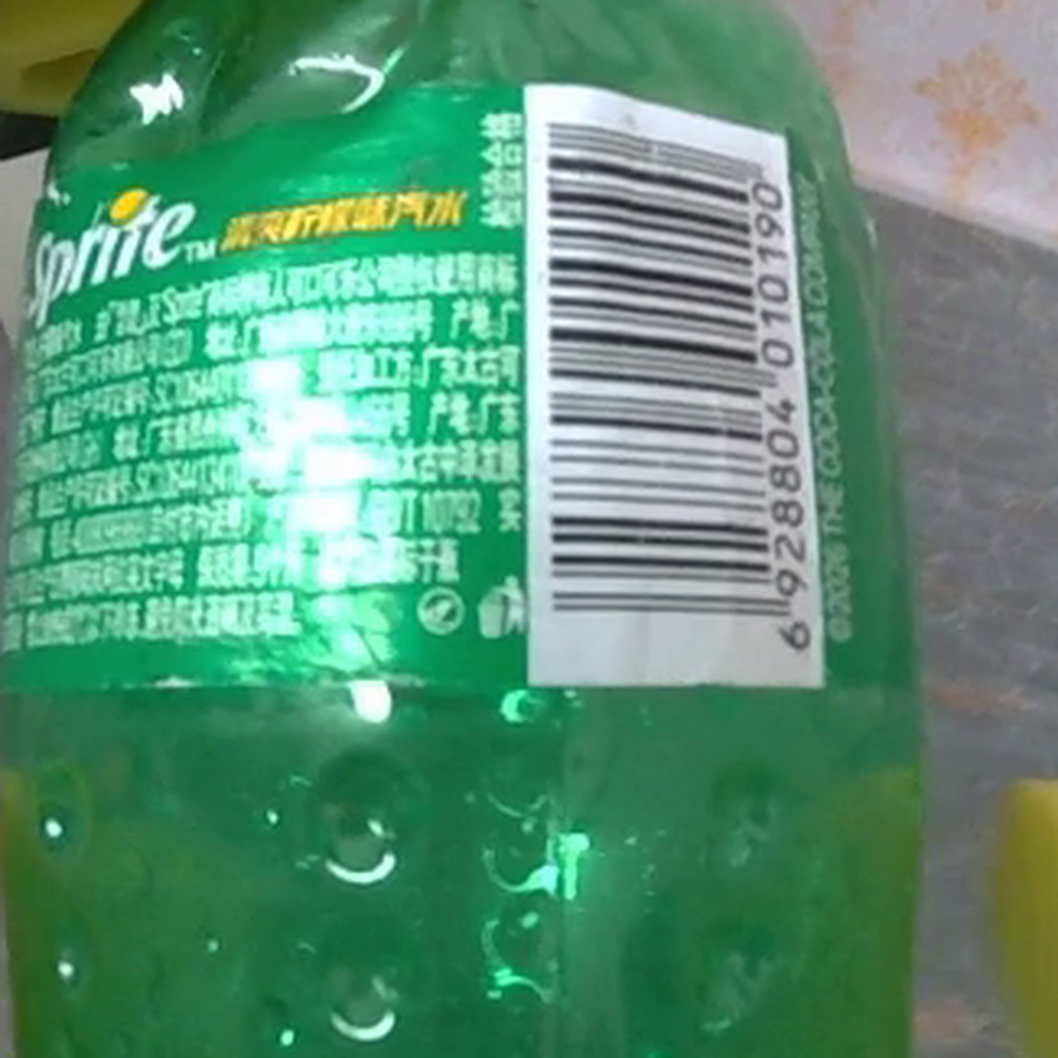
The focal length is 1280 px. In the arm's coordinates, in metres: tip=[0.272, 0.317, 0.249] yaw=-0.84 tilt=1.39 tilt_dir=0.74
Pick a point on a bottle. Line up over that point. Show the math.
Bottle: pixel (447, 574)
Spot straight below the gripper: (493, 842)
Offset right in the image ~ 0.000 m
Offset up in the image ~ -0.006 m, after correcting for the viewing angle (in raw pixels, the point is above the landing spot)
Image right, in the arm's axes = (cos(yaw), sin(yaw)) = (cos(-0.84), sin(-0.84)) = (0.667, -0.745)
Image up, in the arm's axes = (-sin(yaw), cos(yaw)) = (0.745, 0.667)
Move = offset right * image right + offset up * image up = 0.000 * (0.667, -0.745) + (-0.006) * (0.745, 0.667) = (-0.004, -0.004) m
New position = tip + move = (0.272, 0.317) + (-0.004, -0.004) = (0.268, 0.313) m
Distance to move = sqrt((-0.004)**2 + (-0.004)**2) = 0.006 m
Lined up to begin with (within 0.02 m)? 0.006 < 0.02, so yes
